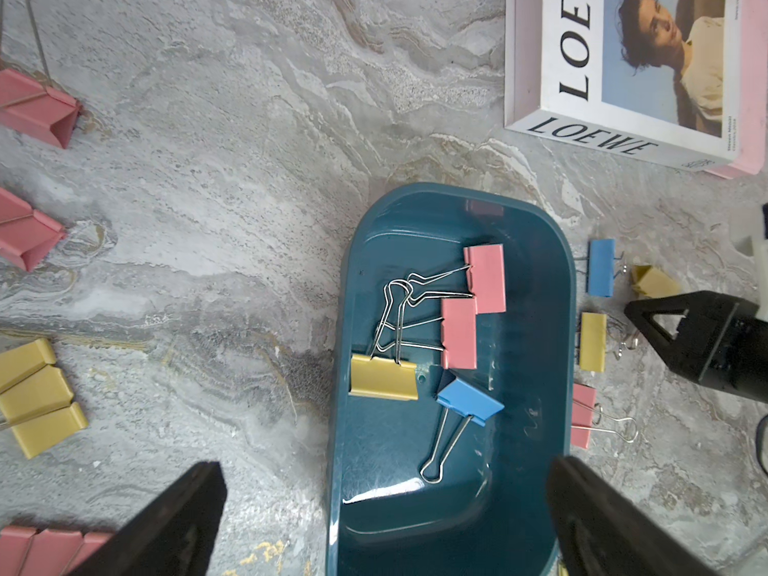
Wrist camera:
Sweeping upward from the bottom border of the picture, would the yellow clip seen at column 381, row 378 be reached before the pink clip seen at column 484, row 256?
Yes.

For 'the gripper does not have the blue clip seen at column 604, row 246 on its ___ side' to be inaccurate in the camera view, which word goes in the blank, right or left?
Right.

Panning which way, right or left, would bring the blue clip seen at column 604, row 246 through the centre of the view before it exits?
Right.

Suppose you tipped the photo onto its side so its top edge faced right. Which of the blue clip seen at column 604, row 246 or the yellow clip seen at column 381, row 378 would sit nearer the left edge?
The yellow clip.

